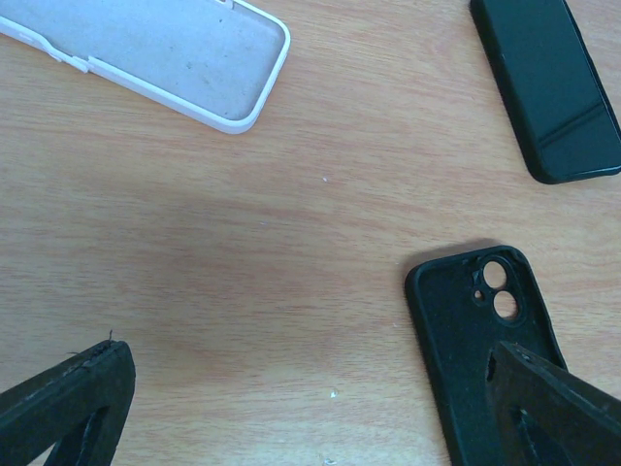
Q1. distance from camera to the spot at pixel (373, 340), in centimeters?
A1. 19.4 centimeters

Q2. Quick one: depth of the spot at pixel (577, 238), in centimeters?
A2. 24.1 centimeters

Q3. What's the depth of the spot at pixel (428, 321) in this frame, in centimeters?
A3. 19.7 centimeters

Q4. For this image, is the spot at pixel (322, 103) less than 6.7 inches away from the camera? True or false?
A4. false

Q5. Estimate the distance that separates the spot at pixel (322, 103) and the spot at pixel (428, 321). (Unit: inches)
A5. 5.4 inches

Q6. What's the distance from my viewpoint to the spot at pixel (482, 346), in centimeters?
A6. 20.2 centimeters

